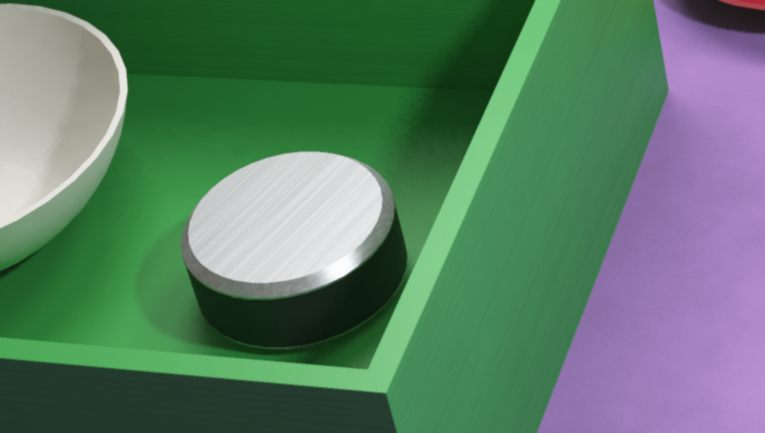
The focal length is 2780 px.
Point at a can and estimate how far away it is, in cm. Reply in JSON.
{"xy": [294, 250], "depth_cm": 105.9}
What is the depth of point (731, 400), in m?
1.005
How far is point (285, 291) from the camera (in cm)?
104.6
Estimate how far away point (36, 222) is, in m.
1.091
